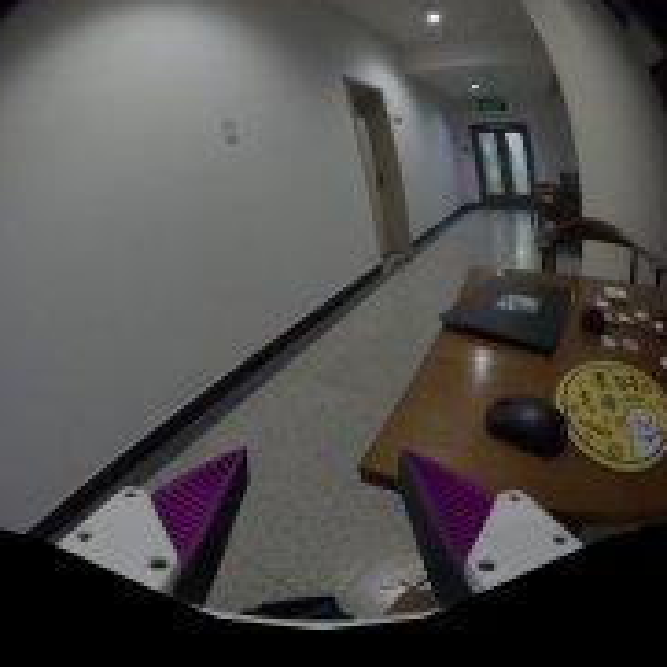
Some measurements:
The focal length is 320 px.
Prompt: In three-dimensional space, how far apart are the dark mouse @ <525, 421> and the brown wooden table @ <436, 421> (metres)? Roughly is fine. Leave out the unit.
Response: 0.1

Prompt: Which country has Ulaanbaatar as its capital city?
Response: Ulaanbaatar is the capital city of Mongolia.

Prompt: does the chair @ <584, 222> sit further than 0.8 m away from the lens
Response: Yes

Prompt: does the closed dark laptop @ <506, 307> exceed 0.9 m in distance from the camera
Response: No

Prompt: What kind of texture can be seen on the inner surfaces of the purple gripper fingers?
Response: The purple surfaces are marked by a series of parallel ridges.

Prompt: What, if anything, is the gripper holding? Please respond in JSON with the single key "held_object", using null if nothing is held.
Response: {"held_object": null}

Prompt: What's farther from the viewpoint: the brown wooden table @ <436, 421> or the dark mouse @ <525, 421>?
Response: brown wooden table

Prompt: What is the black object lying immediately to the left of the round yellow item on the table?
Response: A computer mouse

